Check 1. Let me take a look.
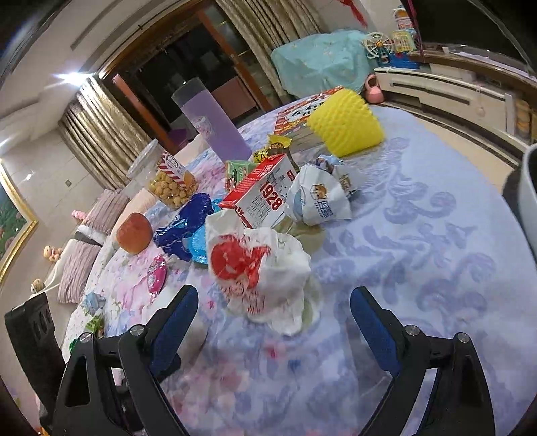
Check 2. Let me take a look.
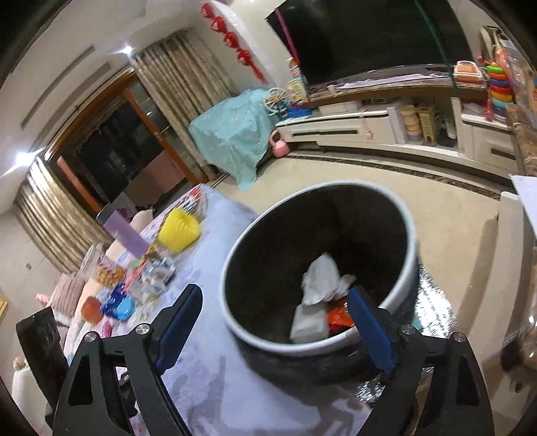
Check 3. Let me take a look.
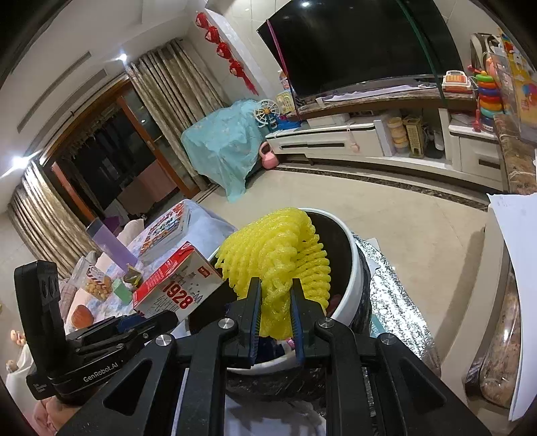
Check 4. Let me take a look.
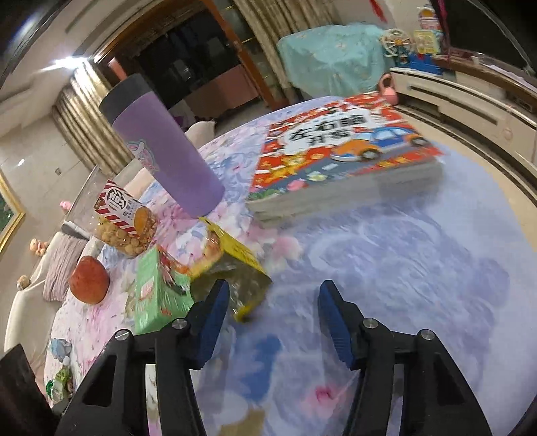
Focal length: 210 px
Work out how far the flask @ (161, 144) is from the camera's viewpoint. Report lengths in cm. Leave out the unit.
18.0
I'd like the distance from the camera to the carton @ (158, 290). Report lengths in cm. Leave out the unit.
11.8
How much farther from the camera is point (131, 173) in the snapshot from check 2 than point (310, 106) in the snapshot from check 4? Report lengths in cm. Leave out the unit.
259.8
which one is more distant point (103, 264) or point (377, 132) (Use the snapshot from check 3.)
point (103, 264)
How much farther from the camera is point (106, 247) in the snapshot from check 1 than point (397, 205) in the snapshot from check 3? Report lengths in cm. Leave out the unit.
45.0
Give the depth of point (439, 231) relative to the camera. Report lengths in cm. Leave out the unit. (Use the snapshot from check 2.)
59.9
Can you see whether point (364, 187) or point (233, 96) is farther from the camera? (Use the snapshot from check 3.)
point (233, 96)
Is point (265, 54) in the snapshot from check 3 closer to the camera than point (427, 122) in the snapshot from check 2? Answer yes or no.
No
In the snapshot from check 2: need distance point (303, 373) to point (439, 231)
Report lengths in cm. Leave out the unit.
79.0
